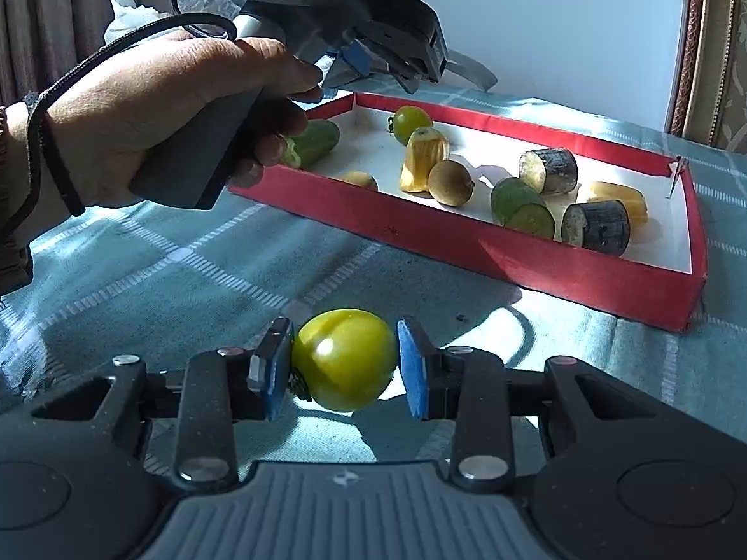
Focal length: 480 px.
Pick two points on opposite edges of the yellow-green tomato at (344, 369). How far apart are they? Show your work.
Actual span ≈ 2.8 cm
Edges: (344, 308), (344, 412)
Apparent span = 412 - 308 = 104 px
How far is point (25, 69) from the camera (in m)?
0.867
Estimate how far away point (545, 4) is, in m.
0.647
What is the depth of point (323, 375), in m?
0.116
